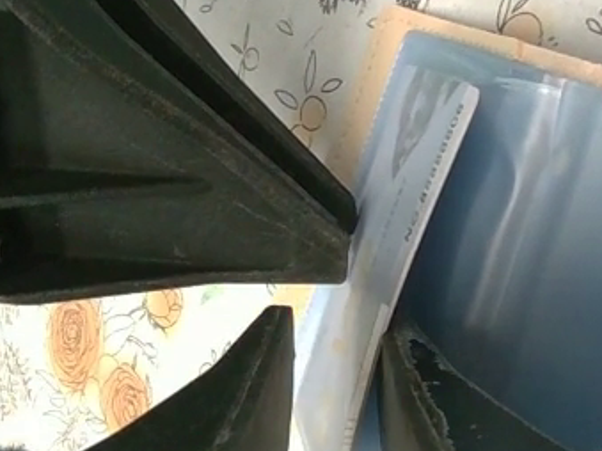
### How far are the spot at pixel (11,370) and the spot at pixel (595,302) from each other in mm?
247mm.

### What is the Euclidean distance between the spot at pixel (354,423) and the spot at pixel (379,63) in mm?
85mm.

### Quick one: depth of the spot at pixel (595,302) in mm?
140mm.

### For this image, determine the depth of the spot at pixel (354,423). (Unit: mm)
169mm.

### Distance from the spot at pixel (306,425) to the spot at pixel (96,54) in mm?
99mm.

